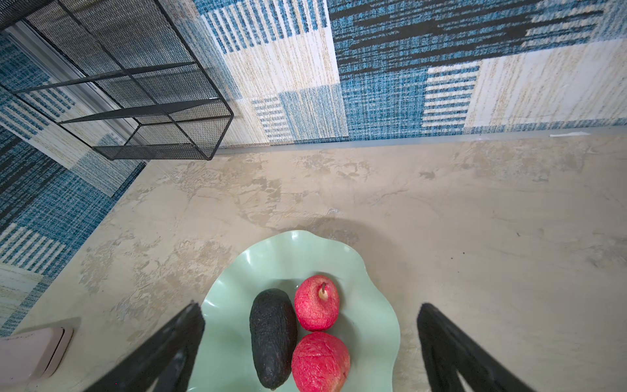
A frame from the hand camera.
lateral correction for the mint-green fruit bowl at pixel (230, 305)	Left.
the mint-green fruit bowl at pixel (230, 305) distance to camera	287 mm.
